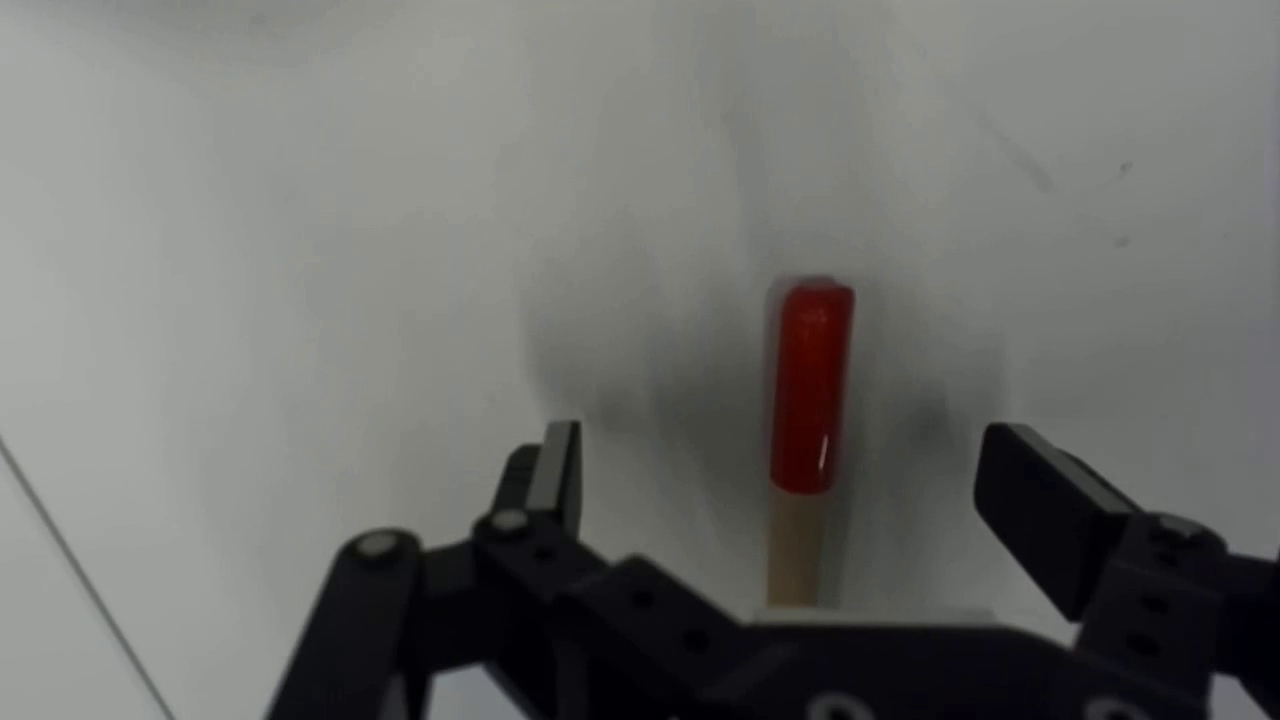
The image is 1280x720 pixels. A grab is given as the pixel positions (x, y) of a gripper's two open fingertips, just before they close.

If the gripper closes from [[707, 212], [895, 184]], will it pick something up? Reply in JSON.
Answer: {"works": false, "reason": "misses"}

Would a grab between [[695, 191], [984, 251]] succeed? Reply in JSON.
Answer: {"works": false, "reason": "misses"}

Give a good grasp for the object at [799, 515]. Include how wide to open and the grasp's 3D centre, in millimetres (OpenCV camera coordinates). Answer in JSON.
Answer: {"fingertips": [[719, 447], [872, 453]], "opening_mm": 38, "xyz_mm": [38, 22, 181]}

